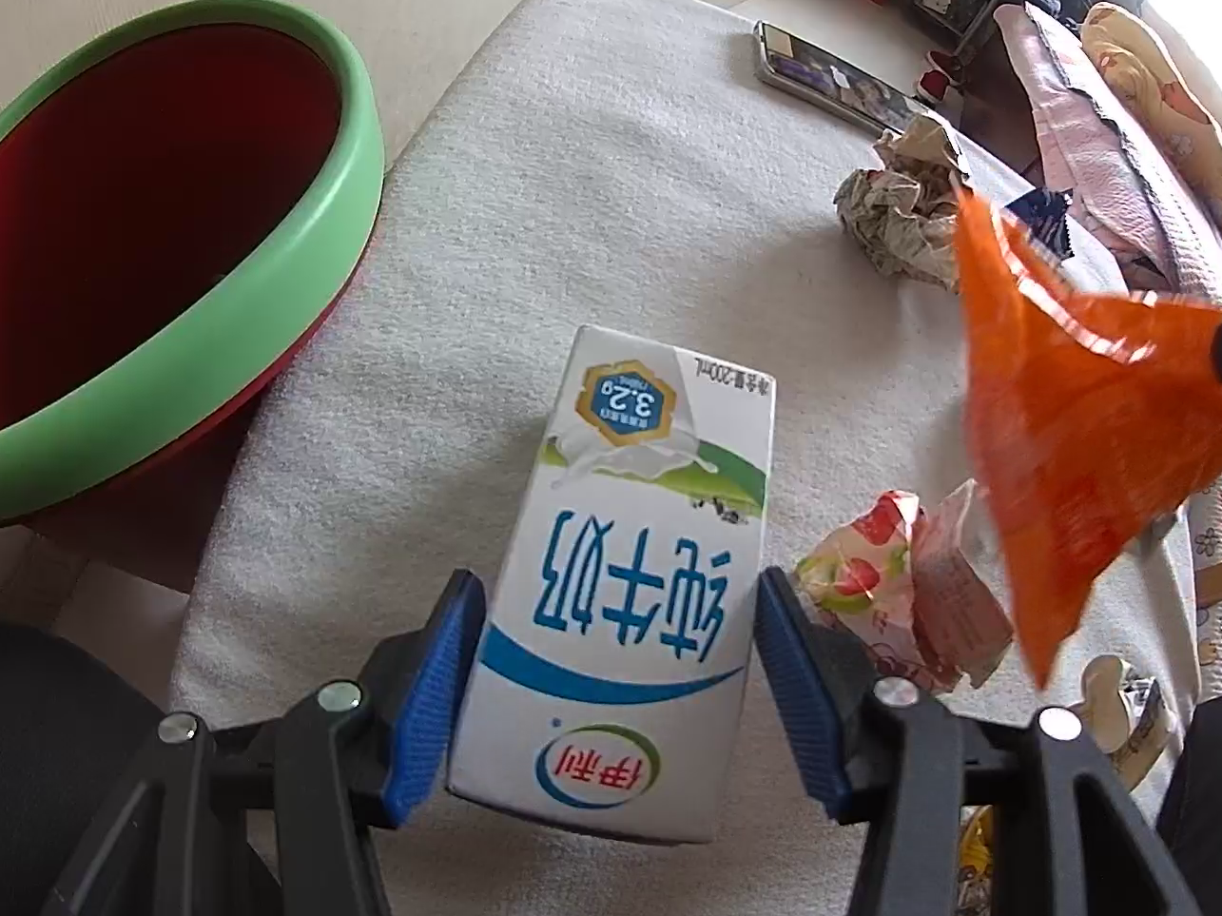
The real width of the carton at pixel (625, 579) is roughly 0.050 meters.
